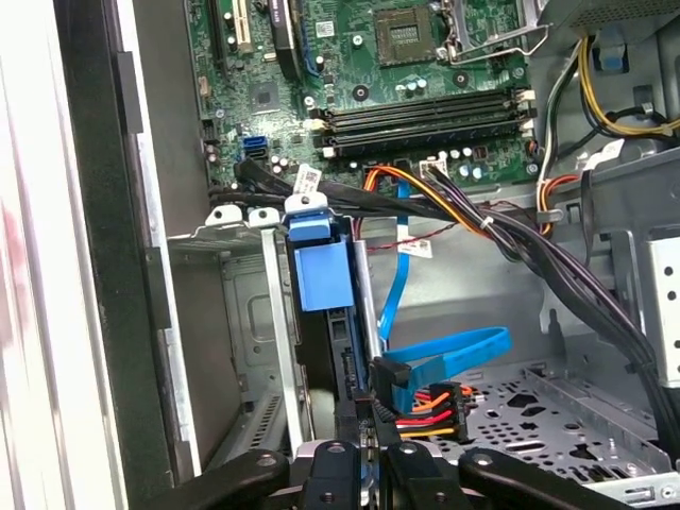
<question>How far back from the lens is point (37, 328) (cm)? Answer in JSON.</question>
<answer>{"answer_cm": 33.4}</answer>
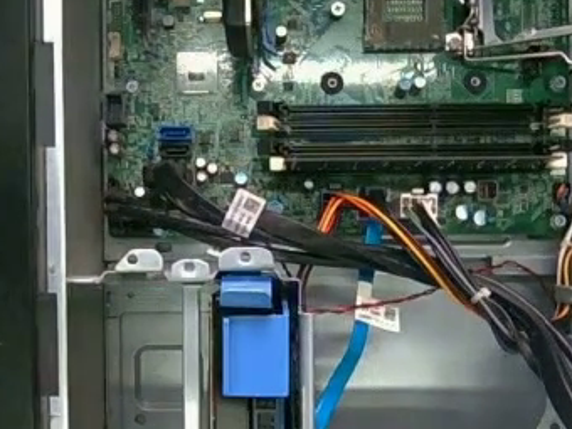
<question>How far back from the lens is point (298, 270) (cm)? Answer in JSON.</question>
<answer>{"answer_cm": 30.7}</answer>
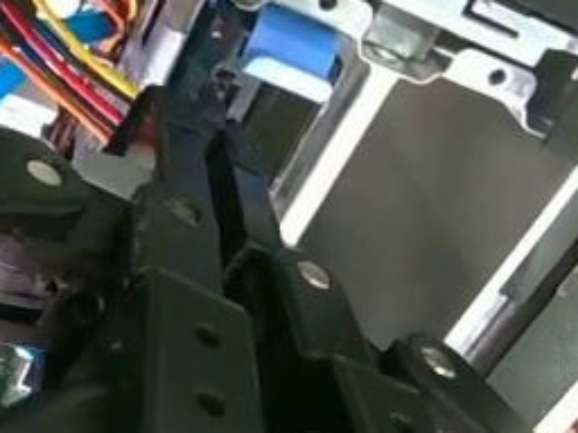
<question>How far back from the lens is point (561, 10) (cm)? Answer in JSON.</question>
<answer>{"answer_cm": 15.4}</answer>
